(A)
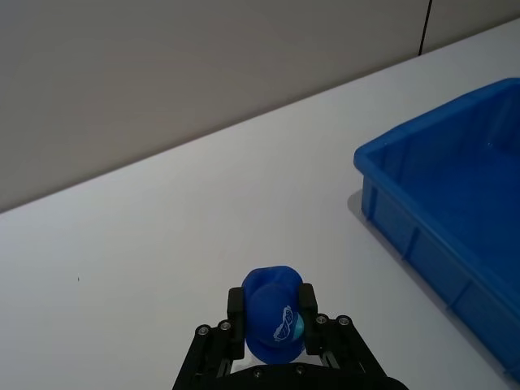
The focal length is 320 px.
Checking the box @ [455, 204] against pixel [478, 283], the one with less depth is pixel [478, 283].
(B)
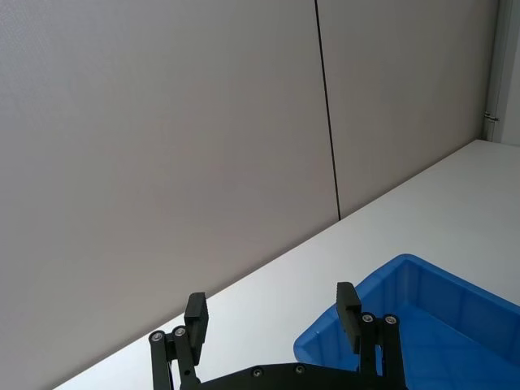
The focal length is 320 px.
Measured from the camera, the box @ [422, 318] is 35 cm away.
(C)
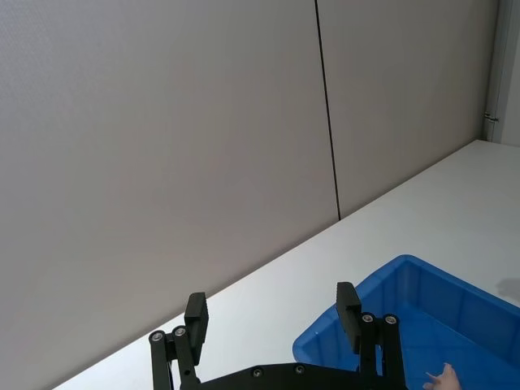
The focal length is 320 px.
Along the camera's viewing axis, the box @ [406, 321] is 35 cm out.
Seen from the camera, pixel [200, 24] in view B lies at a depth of 35 cm.
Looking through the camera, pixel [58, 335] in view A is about 25 cm away.
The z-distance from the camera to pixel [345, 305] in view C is 15 cm.
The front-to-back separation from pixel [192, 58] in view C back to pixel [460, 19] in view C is 21 cm.
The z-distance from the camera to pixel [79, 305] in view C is 36 cm.
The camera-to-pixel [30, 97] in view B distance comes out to 29 cm.
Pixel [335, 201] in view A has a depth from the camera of 31 cm.
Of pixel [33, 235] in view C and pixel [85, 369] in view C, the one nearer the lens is pixel [33, 235] in view C.
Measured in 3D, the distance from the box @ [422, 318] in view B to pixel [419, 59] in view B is 42 cm.
